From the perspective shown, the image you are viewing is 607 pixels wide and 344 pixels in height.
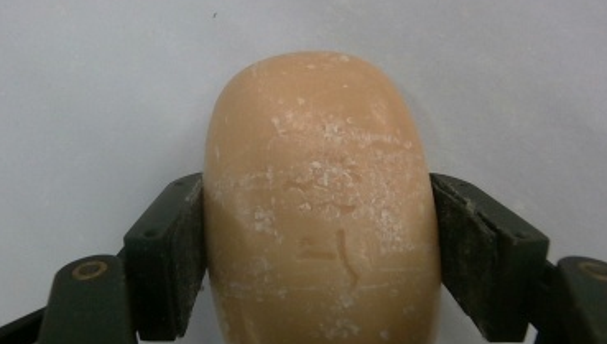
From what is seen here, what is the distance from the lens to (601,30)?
114 mm

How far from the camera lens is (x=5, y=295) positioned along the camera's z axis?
0.327 ft

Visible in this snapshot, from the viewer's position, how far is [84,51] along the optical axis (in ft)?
0.36

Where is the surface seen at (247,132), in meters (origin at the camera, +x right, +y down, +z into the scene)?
(-0.011, -0.008, 0.072)

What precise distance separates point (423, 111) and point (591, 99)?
5.1 cm

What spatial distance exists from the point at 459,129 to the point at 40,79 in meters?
0.13

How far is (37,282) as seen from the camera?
3.96 inches

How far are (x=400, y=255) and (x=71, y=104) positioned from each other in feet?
0.34

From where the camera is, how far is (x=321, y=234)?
68 mm

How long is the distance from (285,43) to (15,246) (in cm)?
10.1

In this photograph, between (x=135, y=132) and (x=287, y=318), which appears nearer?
(x=287, y=318)

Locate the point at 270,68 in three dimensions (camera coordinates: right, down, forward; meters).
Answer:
(-0.007, -0.022, 0.077)

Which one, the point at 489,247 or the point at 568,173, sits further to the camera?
the point at 568,173

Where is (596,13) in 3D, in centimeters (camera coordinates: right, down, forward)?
(9.0, -4.9, 11.5)

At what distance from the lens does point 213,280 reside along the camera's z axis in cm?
7.7

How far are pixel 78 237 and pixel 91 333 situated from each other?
6.4cm

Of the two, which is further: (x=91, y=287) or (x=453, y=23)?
(x=453, y=23)

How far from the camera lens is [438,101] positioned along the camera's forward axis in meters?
0.11

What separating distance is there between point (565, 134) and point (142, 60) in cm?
13.1

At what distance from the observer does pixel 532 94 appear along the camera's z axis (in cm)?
11.1

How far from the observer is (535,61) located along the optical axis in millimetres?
112
